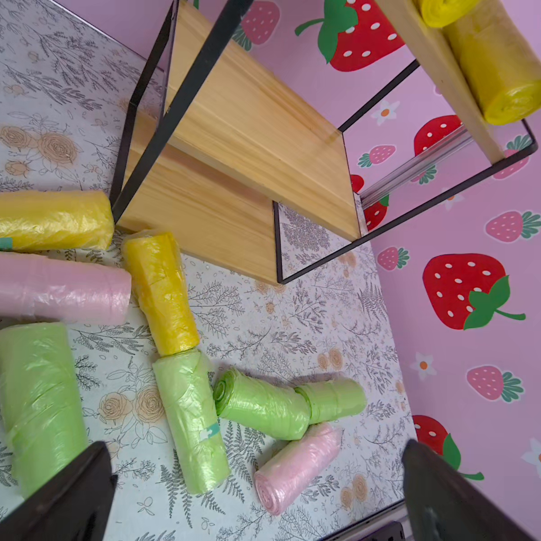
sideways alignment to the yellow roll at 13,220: 23 centimeters left
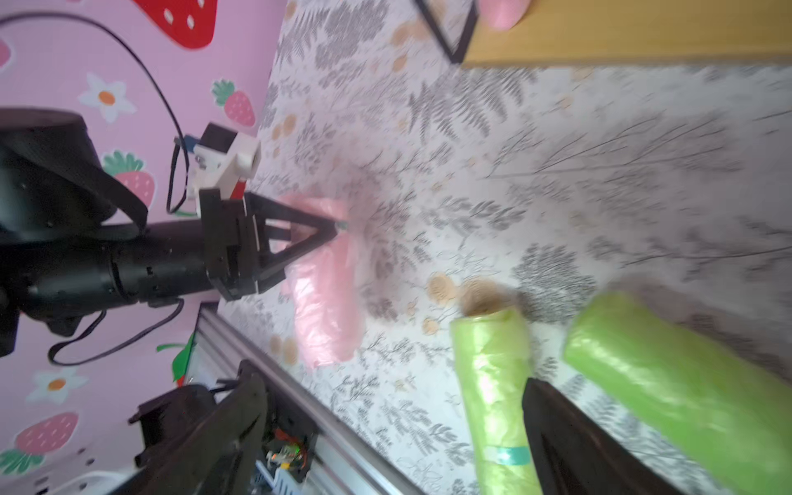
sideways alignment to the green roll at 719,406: 16 centimeters right
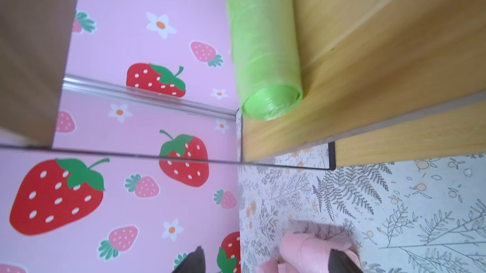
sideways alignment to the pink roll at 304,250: 6 centimeters right
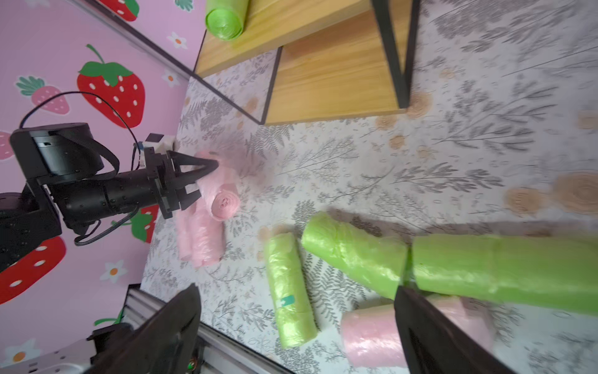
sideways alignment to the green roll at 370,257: 9 centimeters right
